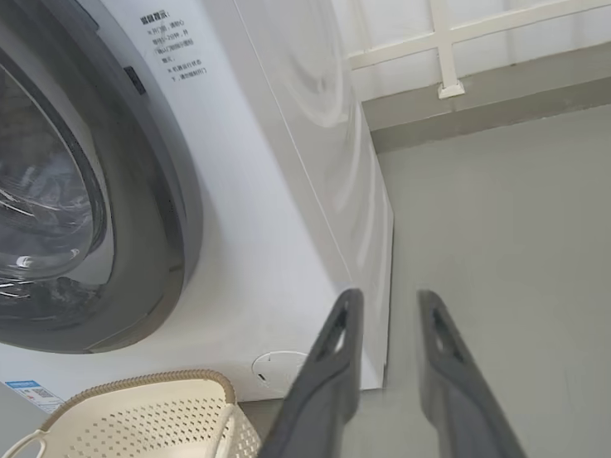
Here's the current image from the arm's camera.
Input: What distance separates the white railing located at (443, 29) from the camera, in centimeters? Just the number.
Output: 90.0
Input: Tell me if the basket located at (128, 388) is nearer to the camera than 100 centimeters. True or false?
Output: True.
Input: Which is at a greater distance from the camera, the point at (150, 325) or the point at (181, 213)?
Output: point at (150, 325)
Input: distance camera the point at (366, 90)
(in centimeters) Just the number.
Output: 108.0
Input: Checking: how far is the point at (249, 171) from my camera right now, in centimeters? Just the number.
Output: 34.0
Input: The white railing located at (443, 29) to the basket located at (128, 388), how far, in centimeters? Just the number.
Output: 93.3
